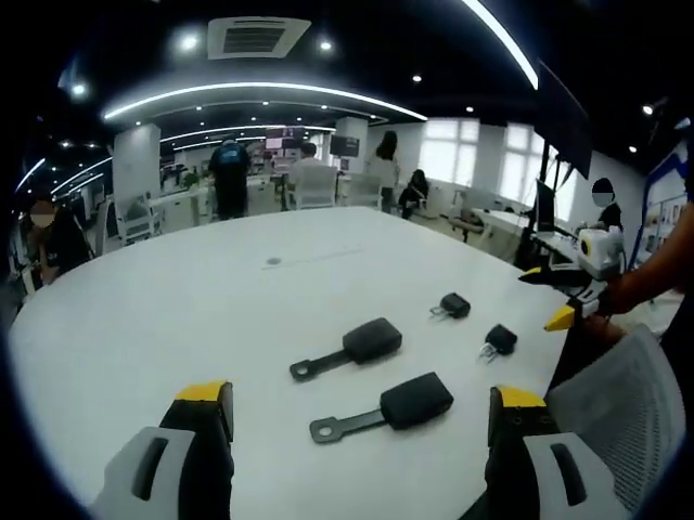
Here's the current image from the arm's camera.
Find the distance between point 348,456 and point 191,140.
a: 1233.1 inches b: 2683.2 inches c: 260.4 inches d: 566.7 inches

c

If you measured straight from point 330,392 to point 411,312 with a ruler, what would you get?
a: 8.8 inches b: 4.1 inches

a

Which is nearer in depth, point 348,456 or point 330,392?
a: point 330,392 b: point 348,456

b

